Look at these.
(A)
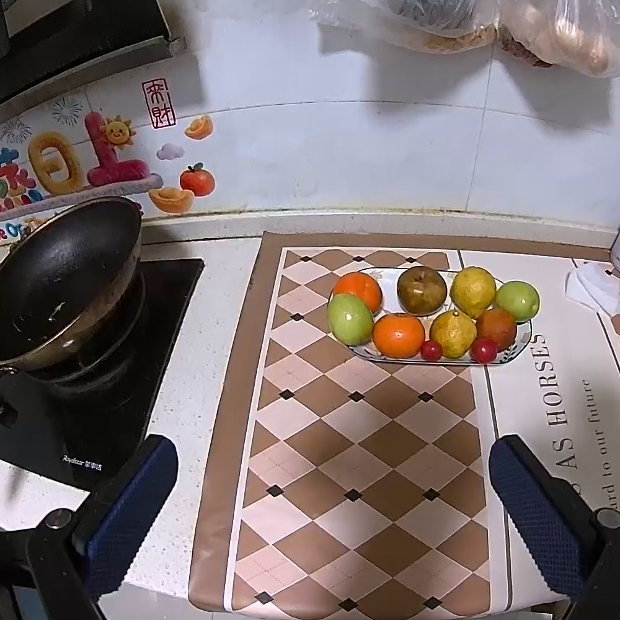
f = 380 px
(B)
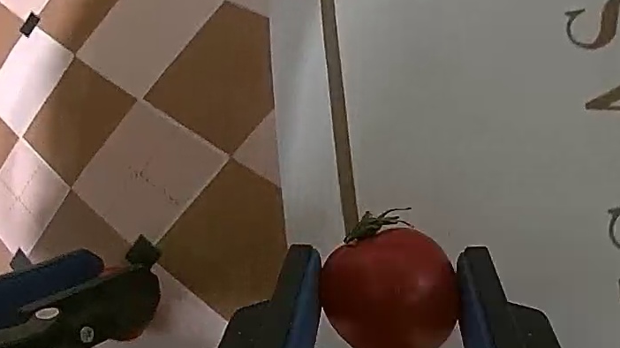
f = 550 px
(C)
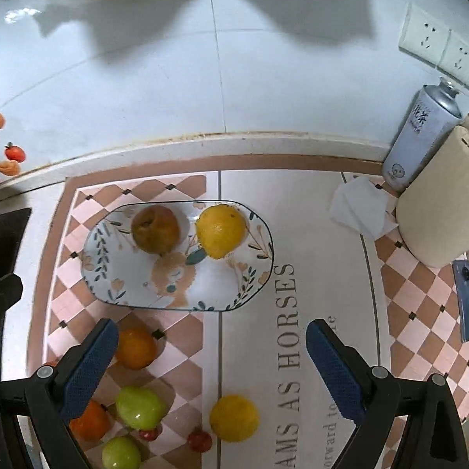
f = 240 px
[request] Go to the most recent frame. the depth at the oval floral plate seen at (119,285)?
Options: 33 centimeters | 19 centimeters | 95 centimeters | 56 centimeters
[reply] 33 centimeters
